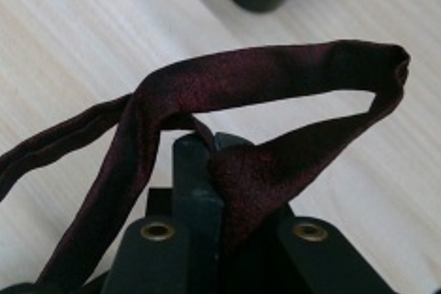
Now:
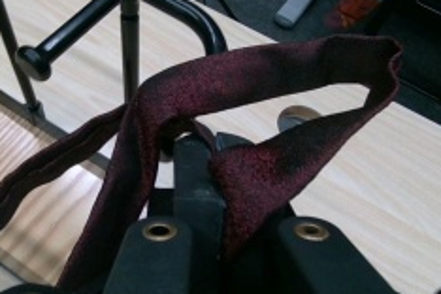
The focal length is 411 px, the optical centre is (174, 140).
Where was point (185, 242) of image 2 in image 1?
on the gripper
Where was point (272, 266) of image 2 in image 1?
on the gripper
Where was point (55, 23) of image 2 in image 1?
out of view
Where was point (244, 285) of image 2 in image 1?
on the gripper
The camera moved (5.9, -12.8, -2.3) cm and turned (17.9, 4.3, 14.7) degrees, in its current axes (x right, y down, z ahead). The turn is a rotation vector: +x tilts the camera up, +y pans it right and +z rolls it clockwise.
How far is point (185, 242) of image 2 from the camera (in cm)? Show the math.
Match in image 1: it moves with the camera, so can't triangulate
Depth ≈ 7.0 cm
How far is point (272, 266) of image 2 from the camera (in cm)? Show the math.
Match in image 1: it moves with the camera, so can't triangulate
Depth ≈ 7.7 cm
